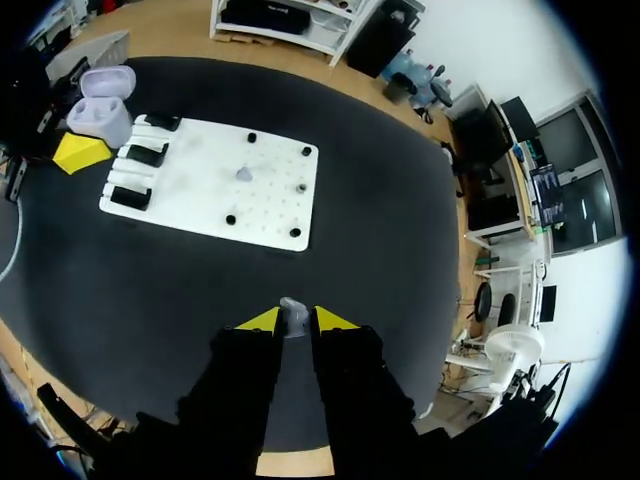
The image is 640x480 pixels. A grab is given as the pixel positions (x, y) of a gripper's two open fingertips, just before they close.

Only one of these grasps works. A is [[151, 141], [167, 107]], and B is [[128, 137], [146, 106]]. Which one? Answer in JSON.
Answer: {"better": "A", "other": "misses"}

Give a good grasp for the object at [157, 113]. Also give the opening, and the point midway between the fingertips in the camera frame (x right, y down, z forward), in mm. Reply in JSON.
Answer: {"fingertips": [[157, 135], [170, 114]], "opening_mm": 41, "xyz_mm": [-204, -157, 224]}

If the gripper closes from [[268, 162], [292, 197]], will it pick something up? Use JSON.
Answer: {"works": false, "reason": "misses"}

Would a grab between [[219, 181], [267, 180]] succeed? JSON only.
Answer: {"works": true}

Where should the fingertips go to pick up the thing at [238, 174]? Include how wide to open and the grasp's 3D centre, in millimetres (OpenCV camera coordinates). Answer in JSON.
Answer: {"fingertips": [[231, 186], [254, 174]], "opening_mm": 33, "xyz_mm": [-79, -67, 250]}

